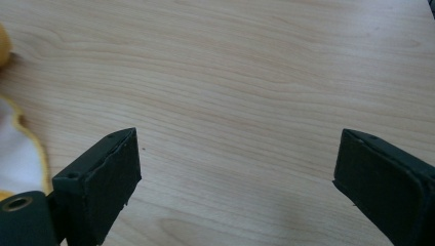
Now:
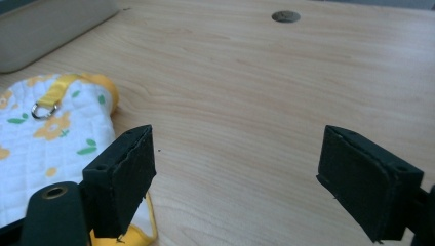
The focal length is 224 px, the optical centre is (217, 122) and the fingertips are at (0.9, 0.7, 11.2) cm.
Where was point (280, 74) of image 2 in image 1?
[223, 14]
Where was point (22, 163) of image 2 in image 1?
out of view
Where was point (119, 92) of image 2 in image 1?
[18, 40]
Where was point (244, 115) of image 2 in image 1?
[178, 57]
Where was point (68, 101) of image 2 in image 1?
out of view
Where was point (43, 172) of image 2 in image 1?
out of view
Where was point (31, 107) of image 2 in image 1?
out of view
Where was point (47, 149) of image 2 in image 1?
out of view
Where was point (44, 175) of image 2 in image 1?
out of view
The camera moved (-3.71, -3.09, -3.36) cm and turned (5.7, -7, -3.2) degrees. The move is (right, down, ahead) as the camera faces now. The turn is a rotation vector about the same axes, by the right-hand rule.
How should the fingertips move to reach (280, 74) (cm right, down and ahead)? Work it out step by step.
Same point in image 1: (223, 14)
Lens distortion: small
With the camera's turn undone = (223, 14) rotated by (-5.7, 7, 3.2) degrees = (255, 40)
Shift in y = 40 - 74 = -34 px
Pixels from centre = 40 - 122 = -82 px
Depth = (focal length * move down - pixels from centre * move ahead) / shift = (224 * (-3.09) - (-82) * (-3.36)) / (-34) = (-692.16 - 275.52) / (-34) = -967.68 / (-34) = 28.5 cm
Right of the camera = (x - centre x) * depth / focal length = (280 - 217) * 28.5 / 224 = 8.0 cm
Down from the camera = (y - centre y) * depth / focal length = (74 - 122) * 28.5 / 224 = -6.1 cm
From the fingertips = (right, down, depth) - fingertips = (8.0, -6.1, 28.5) - (0.9, 0.7, 11.2) = (7.1, -6.8, 17.3) cm
Between the fingers? no
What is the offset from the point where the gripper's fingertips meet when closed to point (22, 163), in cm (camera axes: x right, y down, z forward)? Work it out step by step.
Same point in image 1: out of view, so can't triangulate
Depth ≈ 16.0 cm
Right of the camera ≈ -14.1 cm
Down from the camera ≈ 2.9 cm
From the fingertips = (right, down, depth) - fingertips = (-14.1, 2.9, 16.0) - (0.9, 0.7, 11.2) = (-15.0, 2.2, 4.8) cm
Between the fingers? no
